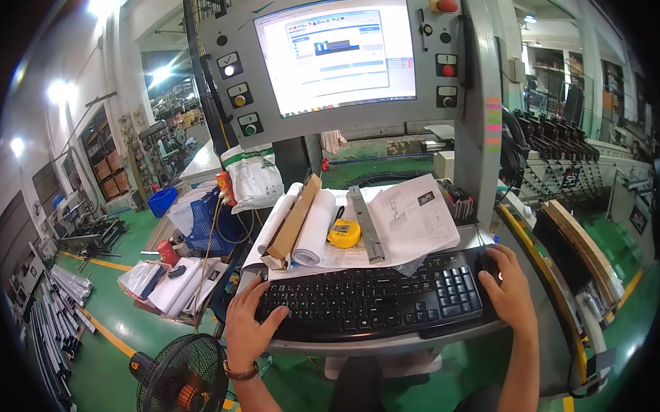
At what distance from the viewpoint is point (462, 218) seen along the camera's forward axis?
1.618ft

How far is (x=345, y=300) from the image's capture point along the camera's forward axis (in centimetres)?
36.0

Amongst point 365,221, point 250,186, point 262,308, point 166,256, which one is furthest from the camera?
point 166,256

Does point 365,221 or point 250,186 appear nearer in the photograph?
point 365,221

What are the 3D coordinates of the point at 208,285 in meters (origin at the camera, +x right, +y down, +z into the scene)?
(-0.538, 0.348, 0.819)

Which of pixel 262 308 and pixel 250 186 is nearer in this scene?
pixel 262 308

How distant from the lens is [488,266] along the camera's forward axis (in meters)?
0.326

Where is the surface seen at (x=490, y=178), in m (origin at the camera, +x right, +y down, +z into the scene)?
(0.415, -0.074, 0.457)

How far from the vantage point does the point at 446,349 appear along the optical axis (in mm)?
1027

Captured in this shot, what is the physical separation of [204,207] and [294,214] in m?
0.662

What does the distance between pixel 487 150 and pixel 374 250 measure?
0.368 meters

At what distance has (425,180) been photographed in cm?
45.6

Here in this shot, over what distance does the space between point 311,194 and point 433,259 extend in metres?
0.339

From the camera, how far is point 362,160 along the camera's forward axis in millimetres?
3976

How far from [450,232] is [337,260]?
0.733 ft

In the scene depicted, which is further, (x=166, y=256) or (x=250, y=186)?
(x=166, y=256)

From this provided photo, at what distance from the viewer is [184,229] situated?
0.992 meters

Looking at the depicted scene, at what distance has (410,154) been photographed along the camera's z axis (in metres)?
4.035

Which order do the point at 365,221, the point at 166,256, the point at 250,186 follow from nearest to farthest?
the point at 365,221 < the point at 250,186 < the point at 166,256

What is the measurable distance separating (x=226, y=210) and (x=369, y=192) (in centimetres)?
84.5

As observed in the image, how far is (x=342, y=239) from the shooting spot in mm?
454

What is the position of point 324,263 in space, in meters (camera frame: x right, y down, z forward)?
(-0.012, 0.114, 0.433)

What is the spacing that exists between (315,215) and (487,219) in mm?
475
